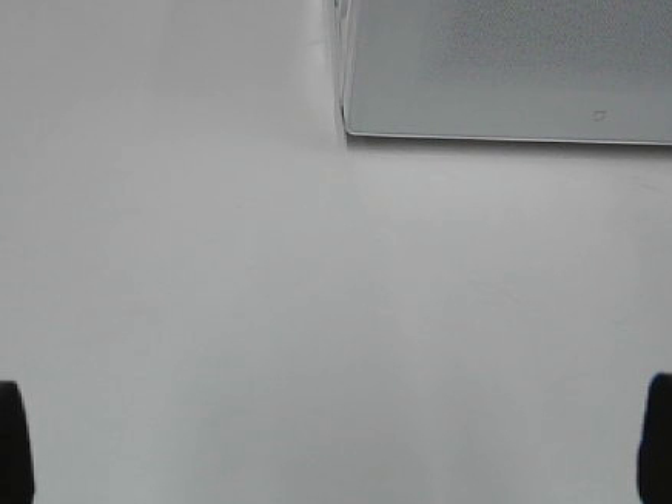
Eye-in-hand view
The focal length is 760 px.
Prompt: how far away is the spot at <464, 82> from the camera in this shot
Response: I'd estimate 18.3 inches.

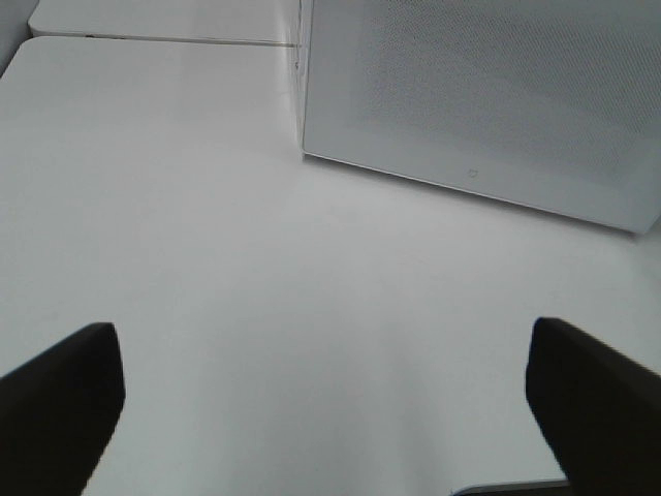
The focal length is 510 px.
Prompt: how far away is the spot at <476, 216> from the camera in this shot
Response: I'd estimate 19.7 inches.

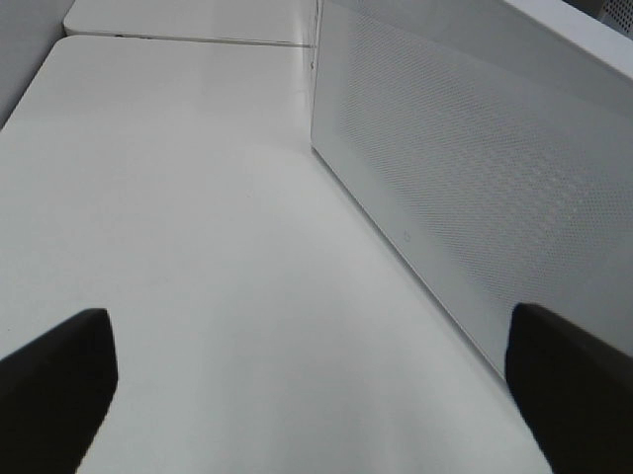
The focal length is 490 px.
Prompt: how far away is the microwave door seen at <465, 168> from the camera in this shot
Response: I'd estimate 12.9 inches.

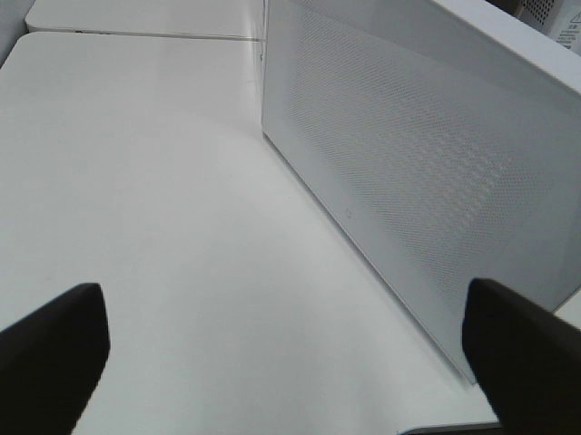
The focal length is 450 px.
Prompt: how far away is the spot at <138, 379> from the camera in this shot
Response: I'd estimate 13.7 inches.

